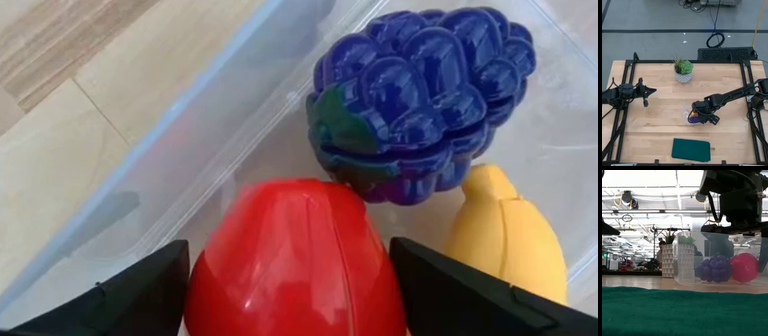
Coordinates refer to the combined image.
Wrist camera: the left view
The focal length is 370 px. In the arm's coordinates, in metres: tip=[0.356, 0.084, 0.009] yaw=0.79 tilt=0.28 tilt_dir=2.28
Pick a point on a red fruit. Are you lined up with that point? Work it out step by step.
Red fruit: pixel (291, 290)
Where the gripper would land: (289, 252)
Gap right in the image: about -0.004 m
Gap up in the image: about -0.001 m
Image right, in the arm's axes = (cos(yaw), sin(yaw)) = (cos(0.79), sin(0.79)) = (0.704, 0.710)
Image up, in the arm's axes = (-sin(yaw), cos(yaw)) = (-0.710, 0.704)
Move = gap right * image right + gap up * image up = -0.004 * (0.704, 0.710) + (-0.001) * (-0.710, 0.704) = (-0.002, -0.004) m
New position = tip + move = (0.356, 0.084) + (-0.002, -0.004) = (0.354, 0.080) m
Distance to move = sqrt((-0.002)^2 + (-0.004)^2) = 0.004 m
Lined up (within 0.02 m)? 0.004 < 0.02, so yes
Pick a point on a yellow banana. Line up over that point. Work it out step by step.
Yellow banana: pixel (509, 245)
Where the gripper would land: (289, 252)
Gap right in the image: about 0.056 m
Gap up in the image: about 0.005 m
Image right, in the arm's axes = (cos(yaw), sin(yaw)) = (cos(0.79), sin(0.79)) = (0.704, 0.710)
Image up, in the arm's axes = (-sin(yaw), cos(yaw)) = (-0.710, 0.704)
Move = gap right * image right + gap up * image up = 0.056 * (0.704, 0.710) + 0.005 * (-0.710, 0.704) = (0.036, 0.043) m
New position = tip + move = (0.356, 0.084) + (0.036, 0.043) = (0.392, 0.127) m
Distance to move = sqrt(0.036^2 + 0.043^2) = 0.056 m
Lined up before the move (within 0.02 m)? 0.056 >= 0.02, so no
